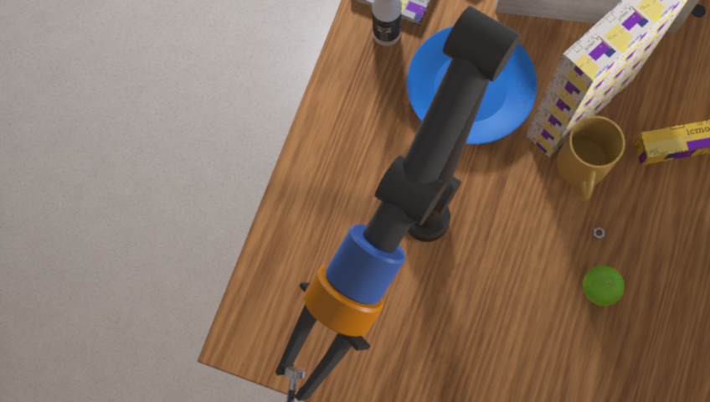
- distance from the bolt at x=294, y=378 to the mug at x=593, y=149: 0.65 m.
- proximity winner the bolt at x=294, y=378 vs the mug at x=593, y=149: The bolt.
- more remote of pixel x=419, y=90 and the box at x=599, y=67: Pixel x=419, y=90.
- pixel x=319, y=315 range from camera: 0.96 m.
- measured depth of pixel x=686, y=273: 1.34 m.
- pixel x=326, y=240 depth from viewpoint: 1.37 m.
